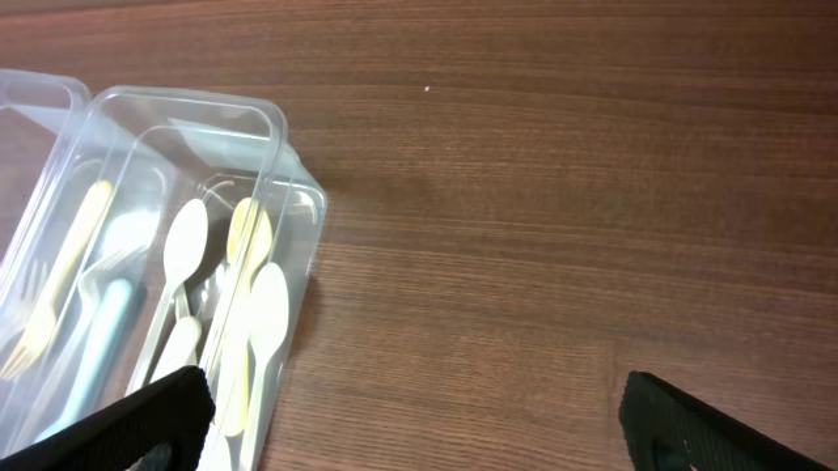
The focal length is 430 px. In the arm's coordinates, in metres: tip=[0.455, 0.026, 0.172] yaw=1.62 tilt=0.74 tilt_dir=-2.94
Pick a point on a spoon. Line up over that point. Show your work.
Spoon: at (185, 247)
Going straight down, the gripper lands at: (454, 373)
Offset right in the image ≈ -0.191 m
Offset up in the image ≈ 0.084 m
Image right, in the arm's axes = (cos(yaw), sin(yaw)) = (cos(1.62), sin(1.62)) = (-0.049, 0.999)
Image up, in the arm's axes = (-sin(yaw), cos(yaw)) = (-0.999, -0.049)
Move = offset right × image right + offset up × image up = -0.191 × (-0.049, 0.999) + 0.084 × (-0.999, -0.049) = (-0.075, -0.195) m
Goal = tip + move = (0.455, 0.026) + (-0.075, -0.195) = (0.380, -0.169) m
Distance to move = √((-0.075)² + (-0.195)²) = 0.209 m
Lined up to begin with (within 0.02 m)? 0.209 ≥ 0.02, so no
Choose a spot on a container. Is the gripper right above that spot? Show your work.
Container: at (181, 145)
Going straight down, the gripper lands at: (454, 373)
Offset right in the image ≈ -0.187 m
Offset up in the image ≈ 0.150 m
Image right, in the arm's axes = (cos(yaw), sin(yaw)) = (cos(1.62), sin(1.62)) = (-0.049, 0.999)
Image up, in the arm's axes = (-sin(yaw), cos(yaw)) = (-0.999, -0.049)
Move = offset right × image right + offset up × image up = -0.187 × (-0.049, 0.999) + 0.150 × (-0.999, -0.049) = (-0.141, -0.194) m
Goal = tip + move = (0.455, 0.026) + (-0.141, -0.194) = (0.314, -0.168) m
Distance to move = √((-0.141)² + (-0.194)²) = 0.240 m
Lined up (within 0.02 m)? 0.240 ≥ 0.02, so no
